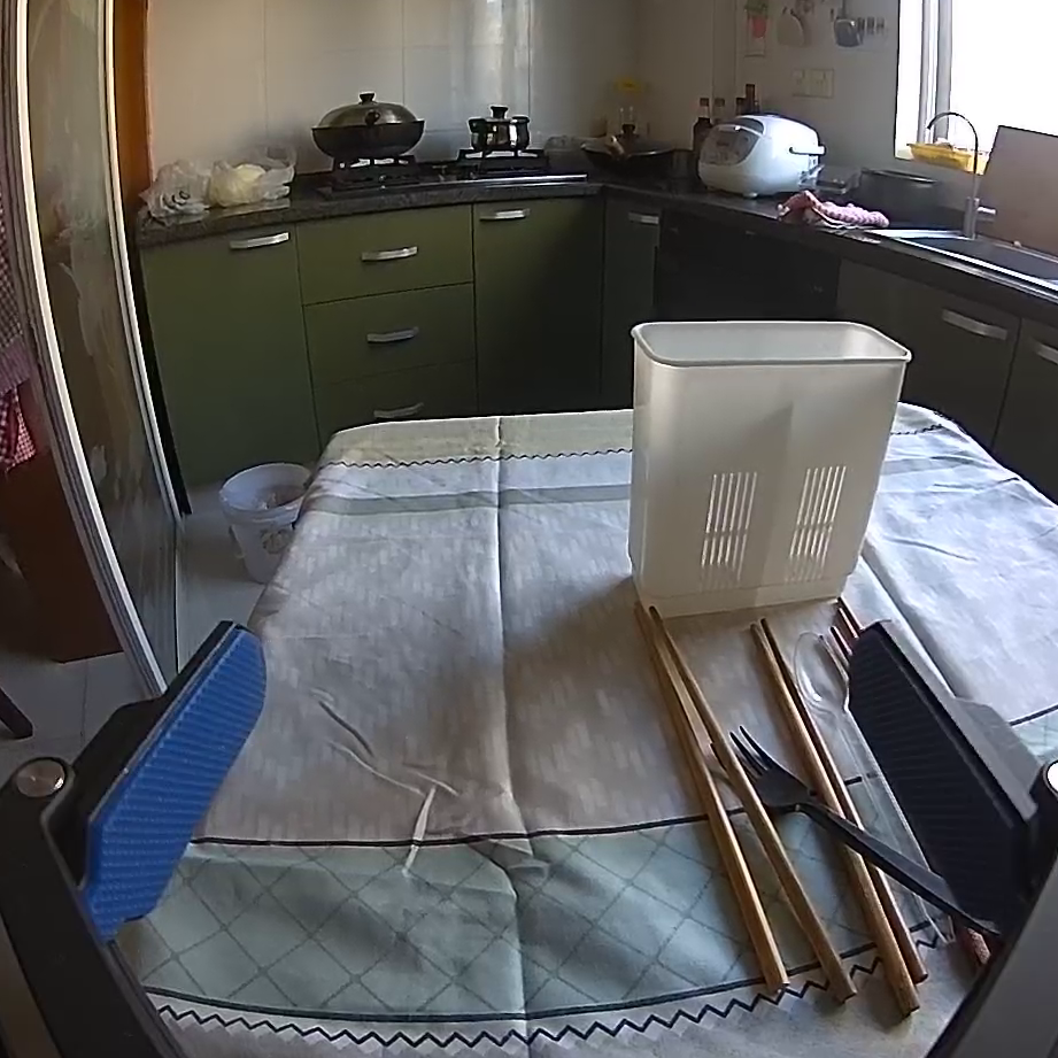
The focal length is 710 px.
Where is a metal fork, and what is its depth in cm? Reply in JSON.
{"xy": [780, 788], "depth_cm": 27.7}
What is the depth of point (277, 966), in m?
0.19
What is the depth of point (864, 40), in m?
1.58
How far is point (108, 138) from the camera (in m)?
1.21
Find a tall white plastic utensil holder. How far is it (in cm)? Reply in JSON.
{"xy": [762, 425], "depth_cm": 33.8}
